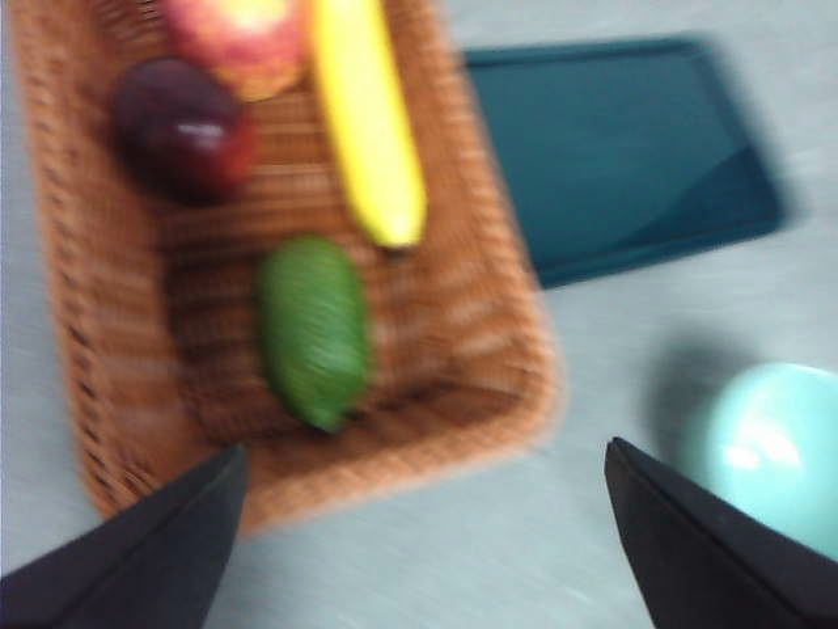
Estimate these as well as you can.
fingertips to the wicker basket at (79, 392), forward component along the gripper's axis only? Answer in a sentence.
Looking down the gripper's axis, the fingertips are behind the wicker basket at (79, 392) by 0.092 metres.
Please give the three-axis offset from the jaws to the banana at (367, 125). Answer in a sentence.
From the current fingertip position, the banana at (367, 125) is reached by moving 0.032 metres left, 0.056 metres up and 0.209 metres forward.
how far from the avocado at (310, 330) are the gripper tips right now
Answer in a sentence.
Measured from the fingertips, the avocado at (310, 330) is 0.143 metres away.
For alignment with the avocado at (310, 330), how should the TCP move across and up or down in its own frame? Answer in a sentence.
To line the gripper up with the avocado at (310, 330) in its own frame, it should move 0.051 metres left and 0.024 metres down.
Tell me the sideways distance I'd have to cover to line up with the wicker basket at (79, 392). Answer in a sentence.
Centering the tool tip on the wicker basket at (79, 392) calls for a sideways translation of 0.130 metres left.
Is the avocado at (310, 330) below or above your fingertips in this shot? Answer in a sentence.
In the shot, the avocado at (310, 330) is above the fingertips.
